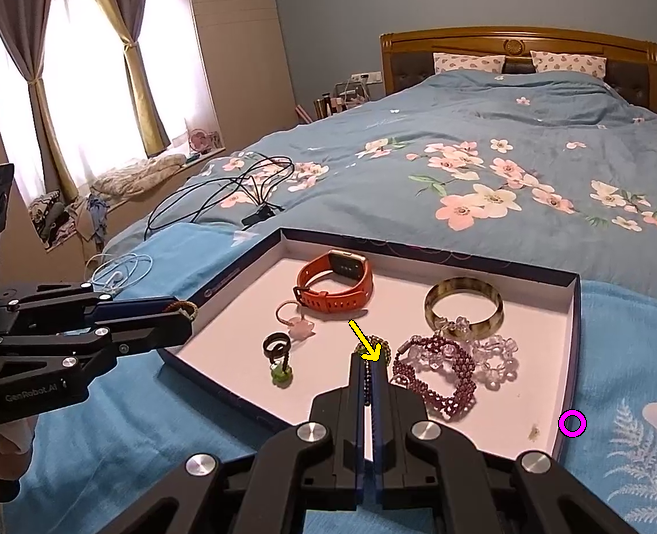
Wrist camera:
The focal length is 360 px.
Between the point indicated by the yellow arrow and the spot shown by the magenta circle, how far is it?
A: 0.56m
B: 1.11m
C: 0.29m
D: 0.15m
D
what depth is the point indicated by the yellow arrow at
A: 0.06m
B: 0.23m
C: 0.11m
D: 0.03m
C
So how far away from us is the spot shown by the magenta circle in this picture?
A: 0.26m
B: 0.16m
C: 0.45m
B
